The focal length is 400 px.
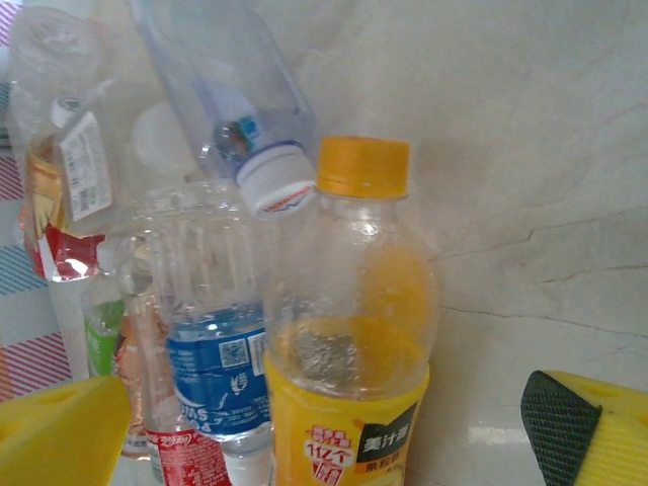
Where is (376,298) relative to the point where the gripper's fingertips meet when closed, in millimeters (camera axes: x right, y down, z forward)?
(18, -17, 41)

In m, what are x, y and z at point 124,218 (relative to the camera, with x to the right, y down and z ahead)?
(-0.126, -0.017, 0.255)

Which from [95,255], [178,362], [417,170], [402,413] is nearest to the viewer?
[402,413]

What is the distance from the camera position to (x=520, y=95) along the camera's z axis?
4.89 inches

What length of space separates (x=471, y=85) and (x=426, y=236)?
56mm

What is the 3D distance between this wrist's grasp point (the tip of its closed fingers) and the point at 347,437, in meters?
0.046

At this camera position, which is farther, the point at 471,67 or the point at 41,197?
the point at 41,197

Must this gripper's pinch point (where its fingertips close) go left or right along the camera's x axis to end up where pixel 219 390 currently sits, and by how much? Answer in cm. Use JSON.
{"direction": "left", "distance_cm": 4.7}

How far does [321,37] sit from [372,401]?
0.151 metres

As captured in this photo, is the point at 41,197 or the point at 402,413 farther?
the point at 41,197

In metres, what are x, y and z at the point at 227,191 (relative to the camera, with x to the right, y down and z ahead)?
(-0.042, -0.024, 0.181)

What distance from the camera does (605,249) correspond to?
0.379ft

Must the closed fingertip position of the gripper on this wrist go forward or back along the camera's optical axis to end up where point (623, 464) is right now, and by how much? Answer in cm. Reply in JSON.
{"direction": "back", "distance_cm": 2.9}

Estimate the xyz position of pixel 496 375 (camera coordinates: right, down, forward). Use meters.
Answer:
(0.065, 0.048, 0.145)

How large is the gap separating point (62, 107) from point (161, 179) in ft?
0.529

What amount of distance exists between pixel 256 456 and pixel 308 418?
3.75 inches

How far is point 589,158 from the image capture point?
0.376 feet

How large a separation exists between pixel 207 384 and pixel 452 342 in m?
0.109

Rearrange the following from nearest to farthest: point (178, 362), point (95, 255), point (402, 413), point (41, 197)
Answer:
point (402, 413) < point (178, 362) < point (41, 197) < point (95, 255)

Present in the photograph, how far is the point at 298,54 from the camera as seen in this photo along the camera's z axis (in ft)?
0.613

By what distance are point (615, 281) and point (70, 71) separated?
0.399 metres

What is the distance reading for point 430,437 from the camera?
170mm

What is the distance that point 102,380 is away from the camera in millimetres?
85

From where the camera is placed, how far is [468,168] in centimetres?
14.0

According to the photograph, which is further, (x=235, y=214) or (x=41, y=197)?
(x=41, y=197)

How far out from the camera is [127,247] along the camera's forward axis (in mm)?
307

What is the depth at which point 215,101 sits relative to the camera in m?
0.157
